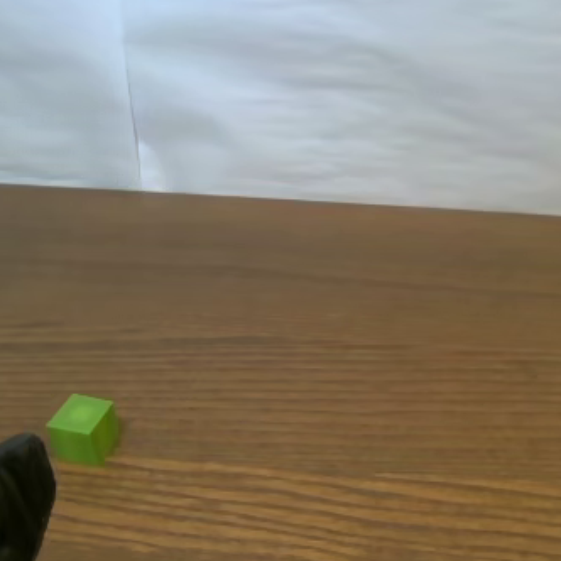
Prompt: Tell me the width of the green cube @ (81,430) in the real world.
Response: 3.8 centimetres

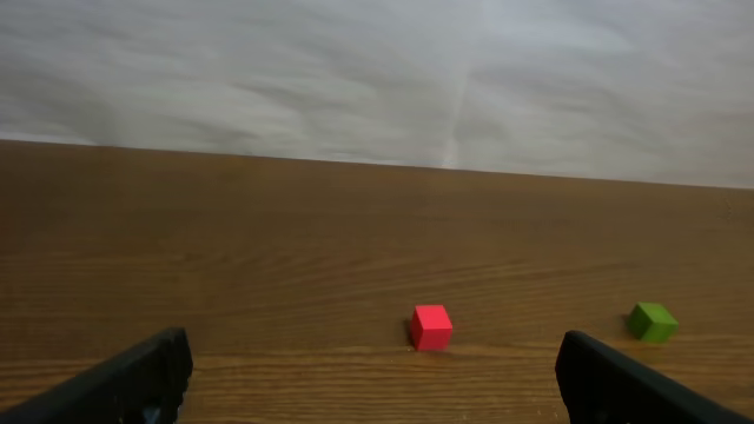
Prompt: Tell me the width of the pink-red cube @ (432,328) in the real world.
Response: 3.5 centimetres

